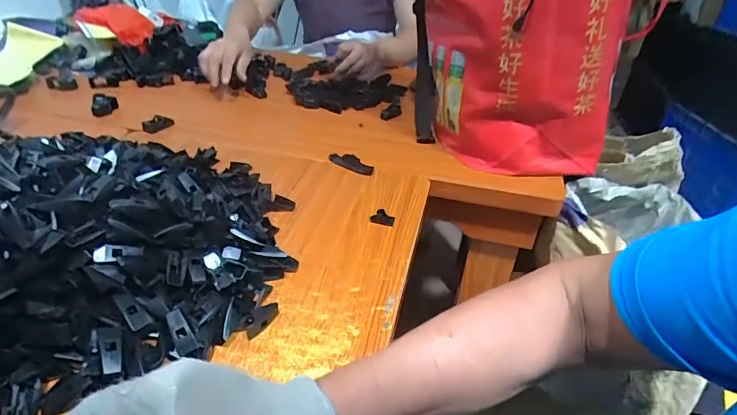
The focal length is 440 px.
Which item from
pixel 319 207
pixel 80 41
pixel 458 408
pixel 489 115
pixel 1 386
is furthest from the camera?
pixel 80 41

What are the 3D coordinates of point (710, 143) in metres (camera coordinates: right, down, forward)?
(1.331, -0.249, 1.684)

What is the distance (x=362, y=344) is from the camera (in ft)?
1.371

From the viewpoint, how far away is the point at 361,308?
0.454 metres

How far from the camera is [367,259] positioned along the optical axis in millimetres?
519

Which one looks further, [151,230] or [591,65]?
[591,65]

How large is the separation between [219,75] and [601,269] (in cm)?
73.9

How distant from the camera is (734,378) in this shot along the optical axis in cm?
24.5

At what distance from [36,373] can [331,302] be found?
0.256 meters

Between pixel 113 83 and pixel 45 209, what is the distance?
599 millimetres

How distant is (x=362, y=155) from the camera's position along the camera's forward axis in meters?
0.725

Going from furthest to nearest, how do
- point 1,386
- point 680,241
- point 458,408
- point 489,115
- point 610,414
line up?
point 489,115
point 610,414
point 1,386
point 458,408
point 680,241

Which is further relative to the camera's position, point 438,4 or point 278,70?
point 278,70

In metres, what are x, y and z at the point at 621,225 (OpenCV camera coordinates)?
(0.579, 0.042, 0.992)

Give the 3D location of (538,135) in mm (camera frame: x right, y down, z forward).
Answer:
(259, -108, 667)

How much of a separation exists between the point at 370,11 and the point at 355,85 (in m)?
0.407

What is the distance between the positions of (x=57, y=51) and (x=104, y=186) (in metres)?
0.749

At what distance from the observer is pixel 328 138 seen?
2.493ft

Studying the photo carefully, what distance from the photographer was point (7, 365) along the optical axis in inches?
14.52

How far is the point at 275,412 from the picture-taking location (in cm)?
23.3

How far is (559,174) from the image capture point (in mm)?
695

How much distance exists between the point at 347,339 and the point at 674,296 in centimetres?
27.3
